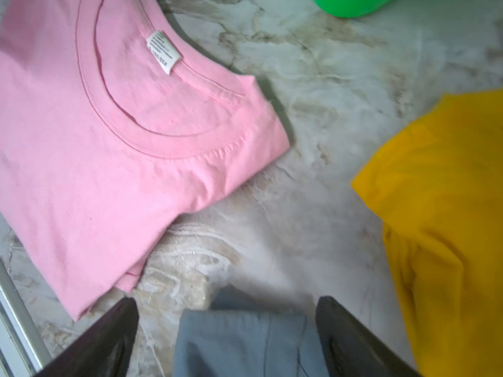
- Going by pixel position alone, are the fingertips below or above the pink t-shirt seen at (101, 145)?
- Below
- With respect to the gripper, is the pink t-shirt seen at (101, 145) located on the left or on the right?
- Left
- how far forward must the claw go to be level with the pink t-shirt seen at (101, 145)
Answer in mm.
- ~115mm
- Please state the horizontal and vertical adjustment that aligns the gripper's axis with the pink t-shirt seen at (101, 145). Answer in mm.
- Left by 111mm / up by 36mm
